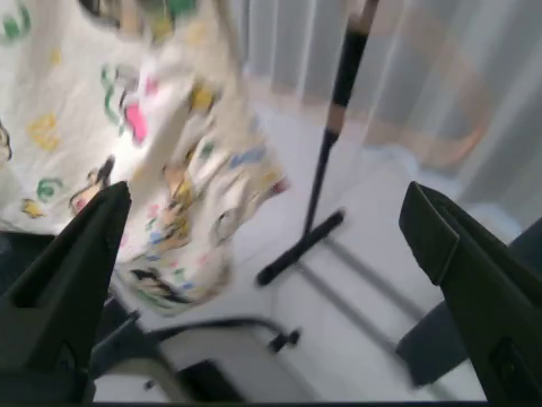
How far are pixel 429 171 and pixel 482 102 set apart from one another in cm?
33.3

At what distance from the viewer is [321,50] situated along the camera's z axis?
151.6 cm

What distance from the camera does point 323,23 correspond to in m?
1.438

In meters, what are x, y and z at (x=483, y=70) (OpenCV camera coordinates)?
(0.636, -0.399, 1.141)

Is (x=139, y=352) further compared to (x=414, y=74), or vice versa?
(x=414, y=74)

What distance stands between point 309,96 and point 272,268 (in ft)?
2.922

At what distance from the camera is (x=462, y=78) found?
1.203m

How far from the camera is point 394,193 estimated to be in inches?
55.30

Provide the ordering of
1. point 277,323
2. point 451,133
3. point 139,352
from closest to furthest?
point 139,352 → point 277,323 → point 451,133

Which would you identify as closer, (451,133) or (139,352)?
(139,352)

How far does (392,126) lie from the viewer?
1491 millimetres

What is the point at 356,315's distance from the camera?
1.087 meters

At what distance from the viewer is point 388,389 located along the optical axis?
3.174 feet

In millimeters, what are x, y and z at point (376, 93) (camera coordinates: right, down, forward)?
(409, -434, 1466)

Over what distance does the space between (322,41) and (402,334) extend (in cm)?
112.3

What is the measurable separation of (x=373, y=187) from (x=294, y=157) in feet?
1.073

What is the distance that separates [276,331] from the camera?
3.416ft

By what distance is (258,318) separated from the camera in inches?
41.82

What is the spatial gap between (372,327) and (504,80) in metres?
0.818

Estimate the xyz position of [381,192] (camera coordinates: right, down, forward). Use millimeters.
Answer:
(408, -42, 1406)

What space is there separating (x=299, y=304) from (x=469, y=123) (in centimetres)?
82.5

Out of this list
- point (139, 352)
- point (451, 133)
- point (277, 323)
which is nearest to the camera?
point (139, 352)

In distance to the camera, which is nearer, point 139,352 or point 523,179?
point 139,352
